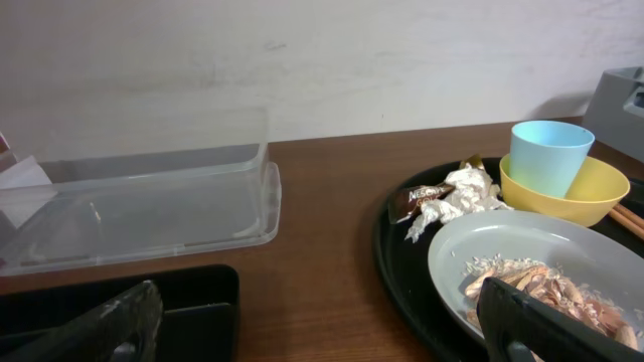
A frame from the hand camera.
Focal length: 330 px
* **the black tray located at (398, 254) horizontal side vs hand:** right
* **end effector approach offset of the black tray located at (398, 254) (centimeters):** 20
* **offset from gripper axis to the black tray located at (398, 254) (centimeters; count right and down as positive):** (8, 15)
